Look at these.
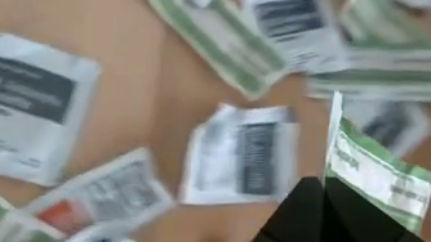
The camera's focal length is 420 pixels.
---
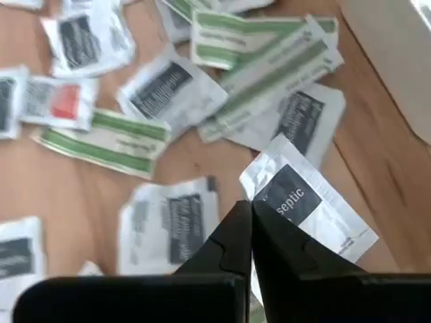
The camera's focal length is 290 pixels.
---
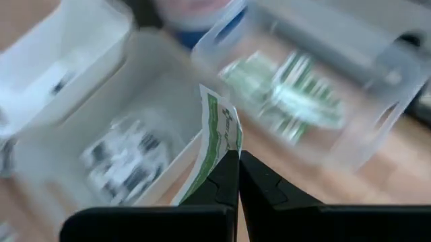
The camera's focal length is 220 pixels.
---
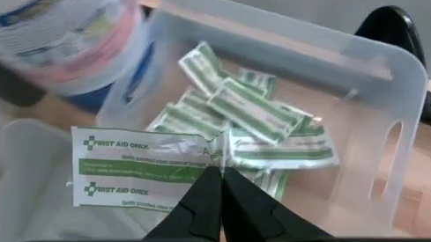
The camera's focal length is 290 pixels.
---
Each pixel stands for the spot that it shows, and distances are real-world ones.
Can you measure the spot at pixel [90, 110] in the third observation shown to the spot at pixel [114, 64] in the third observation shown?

~65 millimeters.

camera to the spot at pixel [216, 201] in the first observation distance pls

~198 millimeters.

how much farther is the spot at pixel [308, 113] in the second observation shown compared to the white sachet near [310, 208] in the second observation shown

~47 millimeters.

